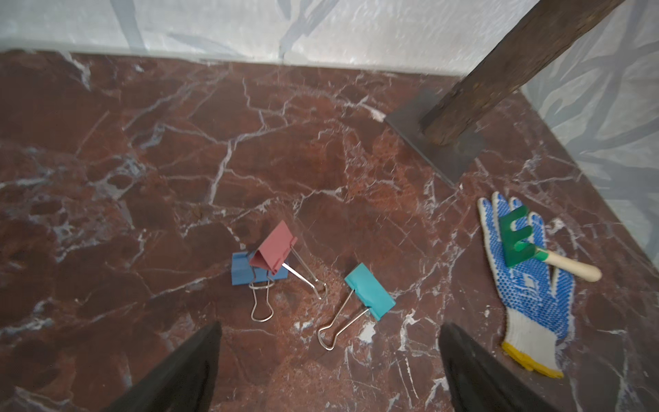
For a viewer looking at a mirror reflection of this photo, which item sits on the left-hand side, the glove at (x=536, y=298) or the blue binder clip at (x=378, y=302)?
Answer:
The glove
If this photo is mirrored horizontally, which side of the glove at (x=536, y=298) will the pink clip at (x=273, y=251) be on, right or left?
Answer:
Right
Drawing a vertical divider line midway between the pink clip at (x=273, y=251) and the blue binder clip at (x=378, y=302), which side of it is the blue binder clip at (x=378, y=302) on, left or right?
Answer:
Right
